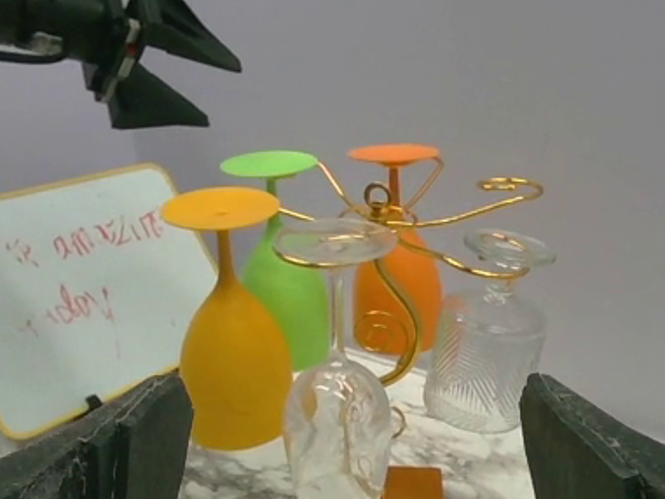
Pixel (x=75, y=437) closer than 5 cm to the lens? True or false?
False.
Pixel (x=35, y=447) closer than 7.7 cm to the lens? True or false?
False.
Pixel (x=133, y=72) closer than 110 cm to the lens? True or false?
True.
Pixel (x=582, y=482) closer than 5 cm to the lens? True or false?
False.
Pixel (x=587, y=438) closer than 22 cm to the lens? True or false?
True.
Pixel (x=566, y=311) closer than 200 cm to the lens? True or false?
True.
